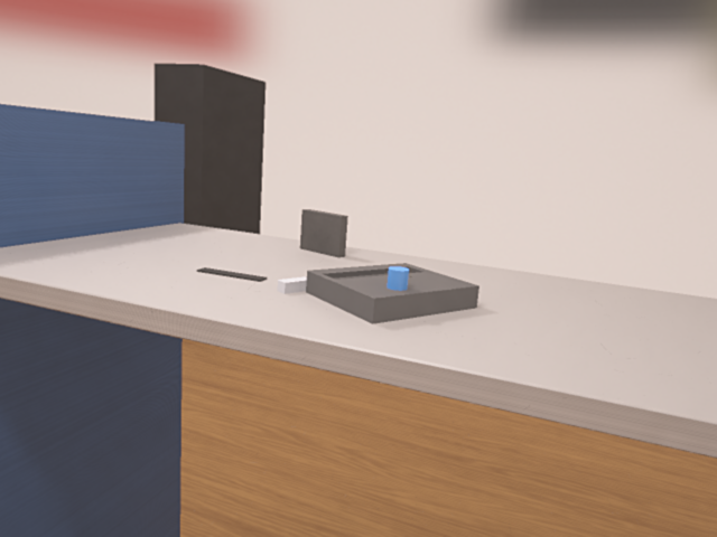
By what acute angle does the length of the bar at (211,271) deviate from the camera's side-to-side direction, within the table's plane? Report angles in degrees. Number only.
19
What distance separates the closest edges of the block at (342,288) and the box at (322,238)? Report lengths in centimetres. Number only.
17.9
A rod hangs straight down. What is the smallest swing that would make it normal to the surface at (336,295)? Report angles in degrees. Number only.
90
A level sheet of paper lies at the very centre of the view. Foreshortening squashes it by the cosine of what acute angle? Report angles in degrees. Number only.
78
